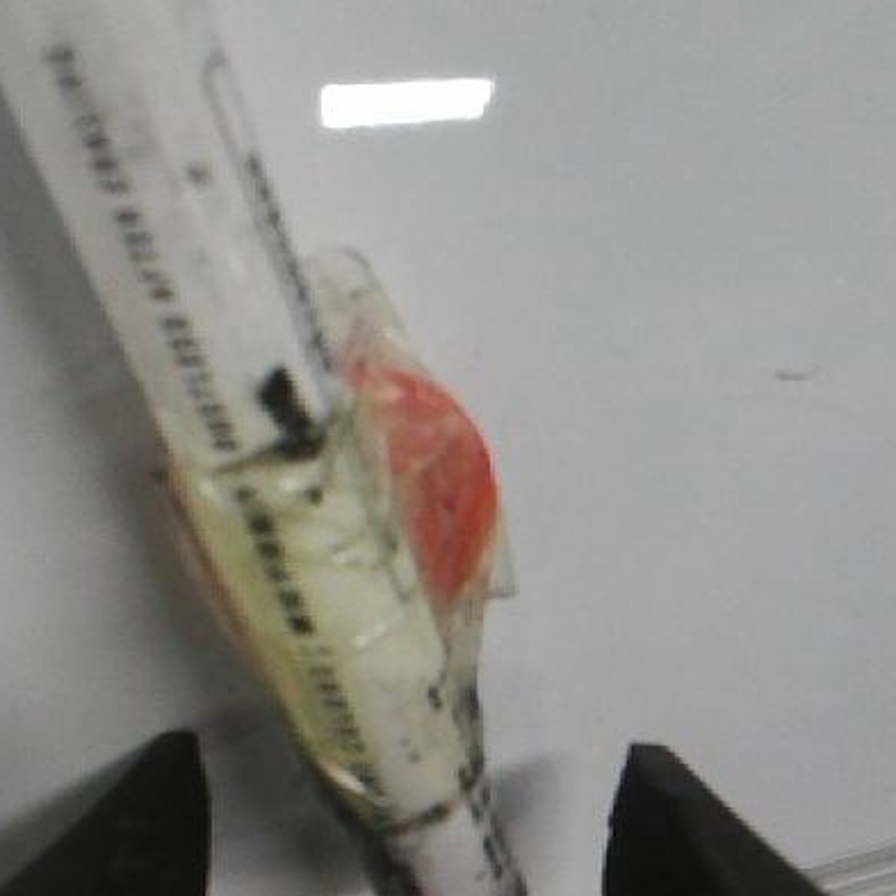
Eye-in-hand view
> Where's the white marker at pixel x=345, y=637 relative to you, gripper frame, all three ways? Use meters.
The white marker is 0.005 metres to the left, 0.029 metres up and 0.015 metres back.
